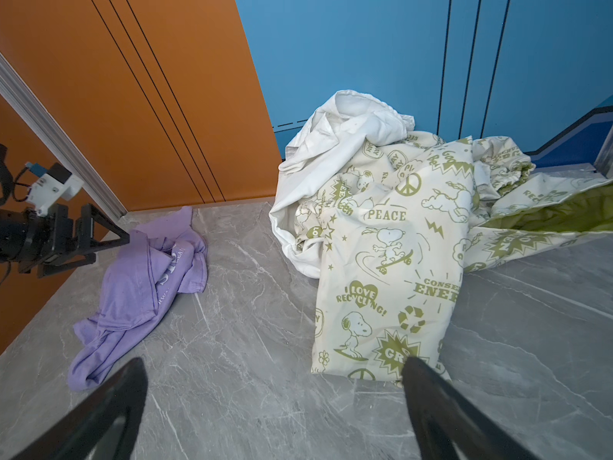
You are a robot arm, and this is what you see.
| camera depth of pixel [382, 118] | 0.47 metres |
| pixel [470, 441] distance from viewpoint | 0.07 metres |
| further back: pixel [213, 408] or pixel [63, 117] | pixel [63, 117] |
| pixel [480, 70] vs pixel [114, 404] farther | pixel [480, 70] |
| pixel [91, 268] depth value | 0.61 metres |
